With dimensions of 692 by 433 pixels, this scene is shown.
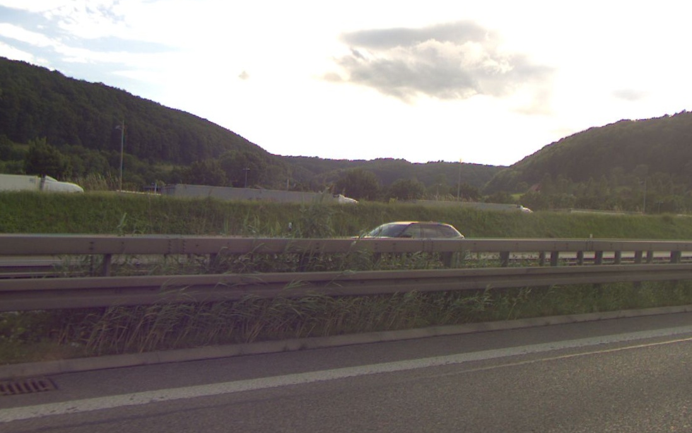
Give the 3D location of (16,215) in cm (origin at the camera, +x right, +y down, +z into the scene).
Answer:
(-1364, -3, 2413)

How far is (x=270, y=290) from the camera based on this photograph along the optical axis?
7552 millimetres

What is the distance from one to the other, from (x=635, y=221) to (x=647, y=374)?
174 feet

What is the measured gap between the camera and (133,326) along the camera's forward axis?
6.77 meters

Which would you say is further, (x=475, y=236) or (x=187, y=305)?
(x=475, y=236)

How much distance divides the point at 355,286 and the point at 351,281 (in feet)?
0.27

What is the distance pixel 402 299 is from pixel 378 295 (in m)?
0.38

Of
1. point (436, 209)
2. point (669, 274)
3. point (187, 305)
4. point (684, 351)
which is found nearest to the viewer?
point (187, 305)

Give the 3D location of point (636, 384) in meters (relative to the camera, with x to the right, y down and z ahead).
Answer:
(2.72, 1.54, 6.36)

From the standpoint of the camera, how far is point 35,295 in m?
5.88

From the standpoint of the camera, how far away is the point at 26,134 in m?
67.6

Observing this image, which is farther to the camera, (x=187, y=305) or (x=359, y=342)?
(x=359, y=342)

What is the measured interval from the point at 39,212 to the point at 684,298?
22.9 meters

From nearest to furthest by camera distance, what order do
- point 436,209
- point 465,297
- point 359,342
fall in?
point 359,342 → point 465,297 → point 436,209

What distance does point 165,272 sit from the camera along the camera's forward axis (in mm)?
6713

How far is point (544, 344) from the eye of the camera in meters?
7.95

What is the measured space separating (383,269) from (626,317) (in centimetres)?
439

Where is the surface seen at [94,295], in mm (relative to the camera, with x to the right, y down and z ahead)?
(-2641, 798, 6249)

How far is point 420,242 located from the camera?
9423mm

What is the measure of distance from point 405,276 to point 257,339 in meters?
2.78

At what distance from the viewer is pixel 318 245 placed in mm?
8273

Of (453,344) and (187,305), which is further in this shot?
(453,344)

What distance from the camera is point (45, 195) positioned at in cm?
2587
